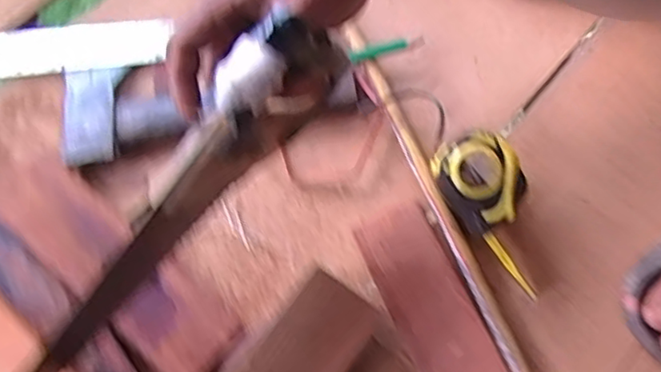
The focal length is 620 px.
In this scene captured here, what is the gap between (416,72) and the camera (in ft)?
1.917

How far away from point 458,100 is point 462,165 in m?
0.099

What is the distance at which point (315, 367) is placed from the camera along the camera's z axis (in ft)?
1.526

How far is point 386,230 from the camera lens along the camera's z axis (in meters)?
0.538

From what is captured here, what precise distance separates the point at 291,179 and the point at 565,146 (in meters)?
0.256

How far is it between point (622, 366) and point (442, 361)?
14.6cm

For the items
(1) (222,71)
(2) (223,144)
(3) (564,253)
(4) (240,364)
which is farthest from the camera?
(3) (564,253)

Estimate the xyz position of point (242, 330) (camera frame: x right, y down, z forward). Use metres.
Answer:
(-0.070, 0.115, 0.527)

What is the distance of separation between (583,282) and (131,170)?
404 mm

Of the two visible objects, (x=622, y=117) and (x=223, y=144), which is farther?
(x=622, y=117)

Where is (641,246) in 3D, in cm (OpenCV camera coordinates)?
(27.0, 5.2, 52.9)

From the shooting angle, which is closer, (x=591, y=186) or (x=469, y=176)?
(x=469, y=176)

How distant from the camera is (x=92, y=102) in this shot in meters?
0.574

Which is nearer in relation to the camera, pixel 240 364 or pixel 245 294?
pixel 240 364

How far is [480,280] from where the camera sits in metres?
0.516

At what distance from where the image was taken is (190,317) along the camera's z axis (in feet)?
1.724

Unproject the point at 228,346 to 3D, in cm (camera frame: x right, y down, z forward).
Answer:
(-7.9, 12.5, 51.8)

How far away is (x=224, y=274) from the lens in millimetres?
546

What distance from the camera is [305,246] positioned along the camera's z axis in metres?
0.543

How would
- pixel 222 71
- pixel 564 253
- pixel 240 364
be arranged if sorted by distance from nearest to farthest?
pixel 222 71
pixel 240 364
pixel 564 253

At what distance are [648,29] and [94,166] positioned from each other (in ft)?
1.771

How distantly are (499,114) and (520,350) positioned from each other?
211 mm

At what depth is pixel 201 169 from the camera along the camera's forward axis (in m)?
0.379
